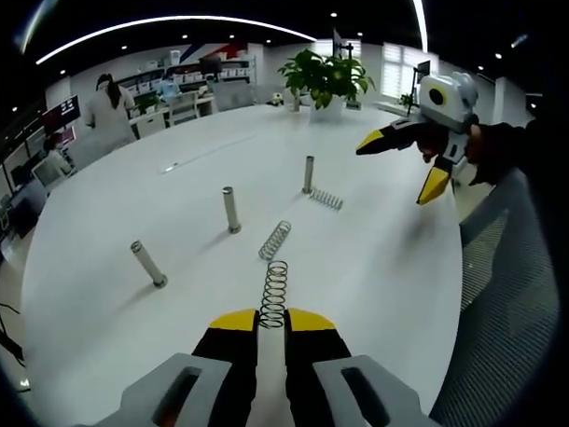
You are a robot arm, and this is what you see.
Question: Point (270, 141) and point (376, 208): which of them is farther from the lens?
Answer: point (270, 141)

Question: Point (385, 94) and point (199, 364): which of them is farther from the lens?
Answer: point (385, 94)

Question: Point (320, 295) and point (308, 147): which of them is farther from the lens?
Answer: point (308, 147)

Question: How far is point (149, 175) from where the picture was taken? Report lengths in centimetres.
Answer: 37.9

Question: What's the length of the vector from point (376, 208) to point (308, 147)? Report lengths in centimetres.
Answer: 26.9

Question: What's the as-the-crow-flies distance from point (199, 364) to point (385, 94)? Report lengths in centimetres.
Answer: 578.4

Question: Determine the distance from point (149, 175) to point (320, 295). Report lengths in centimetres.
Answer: 43.9

